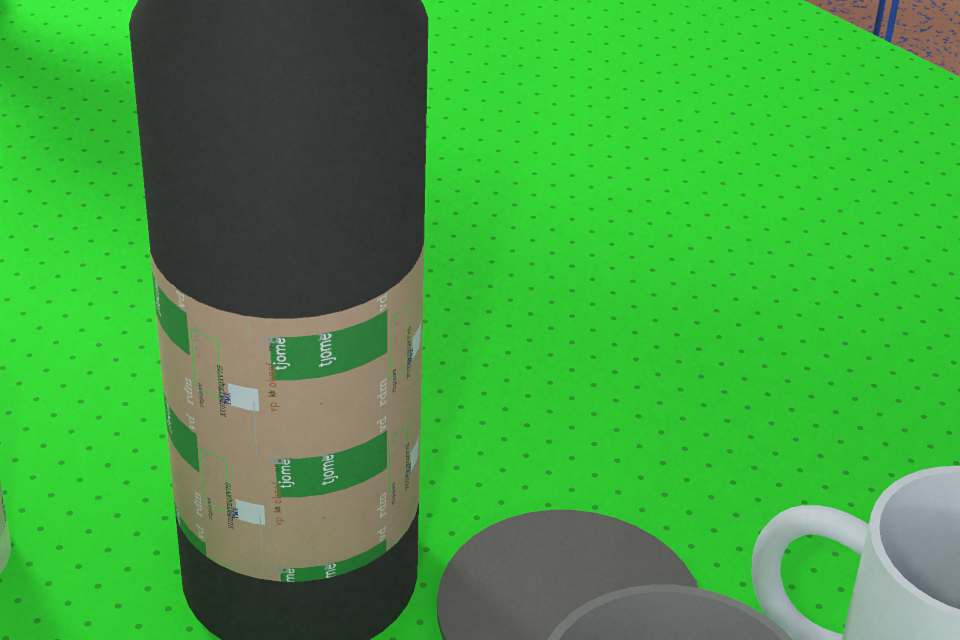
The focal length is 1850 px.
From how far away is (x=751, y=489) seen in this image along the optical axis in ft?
2.404

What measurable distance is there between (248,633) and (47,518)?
10.6 cm

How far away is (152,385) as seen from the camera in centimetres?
76.9

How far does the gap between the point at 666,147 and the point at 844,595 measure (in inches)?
11.95

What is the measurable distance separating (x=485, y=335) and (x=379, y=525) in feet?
0.607

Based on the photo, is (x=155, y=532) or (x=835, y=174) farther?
(x=835, y=174)

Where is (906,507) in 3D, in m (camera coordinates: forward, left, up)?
(0.610, -0.141, -0.062)

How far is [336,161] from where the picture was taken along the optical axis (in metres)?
0.529

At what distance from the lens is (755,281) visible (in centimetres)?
83.9

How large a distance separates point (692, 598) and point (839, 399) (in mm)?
243

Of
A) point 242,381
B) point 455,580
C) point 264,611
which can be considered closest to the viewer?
point 242,381

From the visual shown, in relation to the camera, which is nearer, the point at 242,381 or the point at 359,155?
the point at 359,155

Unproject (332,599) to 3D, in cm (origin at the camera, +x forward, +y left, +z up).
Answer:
(64.1, 5.1, -9.7)

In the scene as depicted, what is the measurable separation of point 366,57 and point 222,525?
0.185 metres

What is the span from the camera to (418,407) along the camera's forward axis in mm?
629

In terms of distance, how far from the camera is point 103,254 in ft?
2.750

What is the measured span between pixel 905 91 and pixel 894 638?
18.18 inches

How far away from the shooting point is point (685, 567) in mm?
693

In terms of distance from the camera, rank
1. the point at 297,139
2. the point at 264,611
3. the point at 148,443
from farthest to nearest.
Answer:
the point at 148,443, the point at 264,611, the point at 297,139

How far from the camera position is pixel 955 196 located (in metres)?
0.898

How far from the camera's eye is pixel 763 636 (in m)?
0.549

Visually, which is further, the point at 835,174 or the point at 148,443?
the point at 835,174

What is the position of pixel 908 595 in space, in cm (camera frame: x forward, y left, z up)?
(56.5, -13.1, -8.4)
